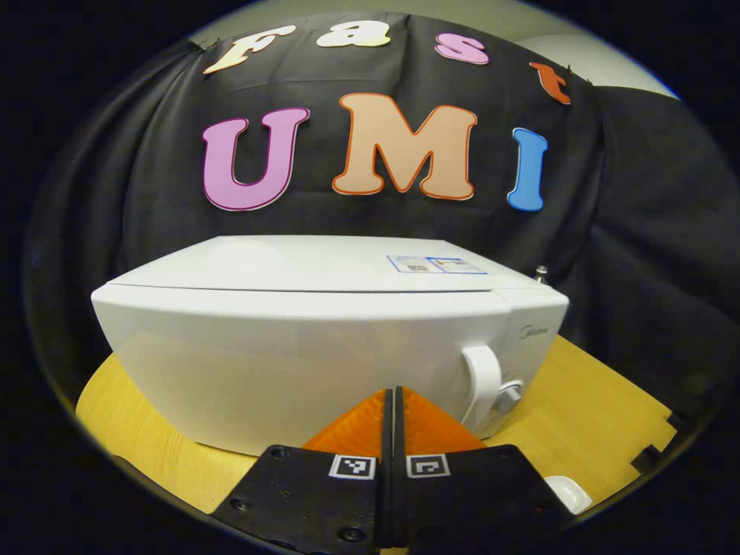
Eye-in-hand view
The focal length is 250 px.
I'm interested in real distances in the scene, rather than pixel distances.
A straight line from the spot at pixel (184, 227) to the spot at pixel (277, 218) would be 11.5 inches long.
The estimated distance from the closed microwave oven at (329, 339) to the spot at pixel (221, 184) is 23.6 inches.
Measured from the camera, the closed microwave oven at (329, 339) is 5.2 inches away.
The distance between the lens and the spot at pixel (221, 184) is 19.8 inches.
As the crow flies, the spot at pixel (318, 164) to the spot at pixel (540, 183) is 25.0 inches.
